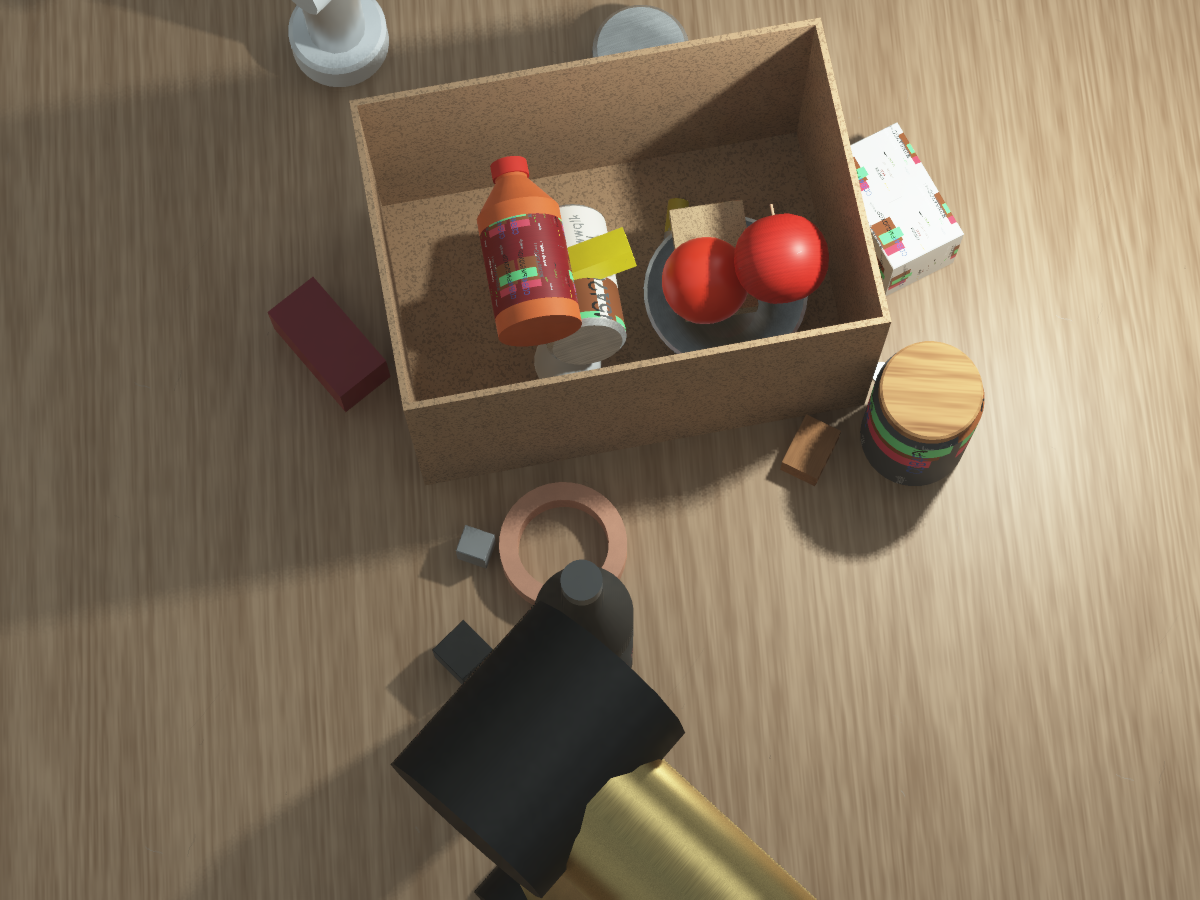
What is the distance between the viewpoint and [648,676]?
6.771 ft

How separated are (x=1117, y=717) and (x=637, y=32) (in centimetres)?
71.8

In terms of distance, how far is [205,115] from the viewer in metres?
2.203

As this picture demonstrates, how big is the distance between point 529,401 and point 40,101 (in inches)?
23.00

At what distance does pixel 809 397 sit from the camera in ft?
6.802

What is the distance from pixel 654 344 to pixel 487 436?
20.7 cm

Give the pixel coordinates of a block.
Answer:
(329,344)

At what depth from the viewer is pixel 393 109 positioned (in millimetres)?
1987

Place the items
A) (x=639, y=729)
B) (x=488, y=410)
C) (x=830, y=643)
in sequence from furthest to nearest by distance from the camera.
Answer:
1. (x=830, y=643)
2. (x=488, y=410)
3. (x=639, y=729)

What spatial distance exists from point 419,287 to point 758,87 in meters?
0.339

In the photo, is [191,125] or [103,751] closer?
[103,751]

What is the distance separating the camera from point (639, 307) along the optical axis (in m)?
2.149

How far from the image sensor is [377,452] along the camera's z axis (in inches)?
83.39

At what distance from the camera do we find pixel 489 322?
2146 mm

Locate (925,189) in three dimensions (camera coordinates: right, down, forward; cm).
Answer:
(27.5, -22.0, 210.4)

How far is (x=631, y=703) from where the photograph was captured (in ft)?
4.256

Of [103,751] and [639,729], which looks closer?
[639,729]

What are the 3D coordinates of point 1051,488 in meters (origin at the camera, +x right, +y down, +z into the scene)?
(0.381, 0.032, 2.105)
